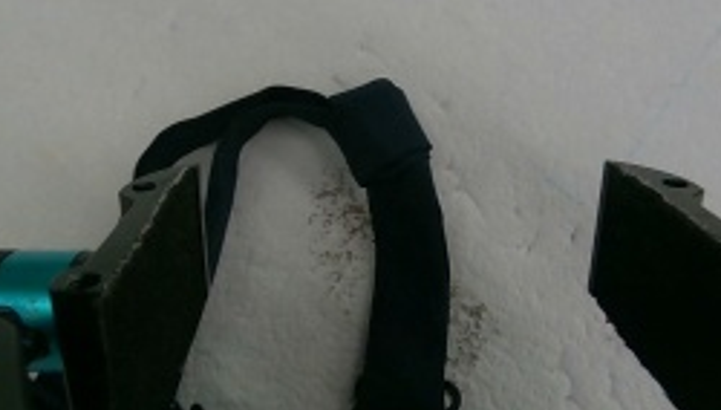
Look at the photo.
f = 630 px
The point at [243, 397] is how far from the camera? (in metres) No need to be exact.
roughly 0.13 m
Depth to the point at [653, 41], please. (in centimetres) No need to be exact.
roughly 16 cm
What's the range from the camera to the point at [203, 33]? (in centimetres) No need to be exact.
roughly 15 cm
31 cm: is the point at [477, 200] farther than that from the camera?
no
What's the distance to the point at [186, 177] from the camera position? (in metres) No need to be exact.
roughly 0.09 m
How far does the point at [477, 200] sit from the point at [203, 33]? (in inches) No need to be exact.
roughly 3 in
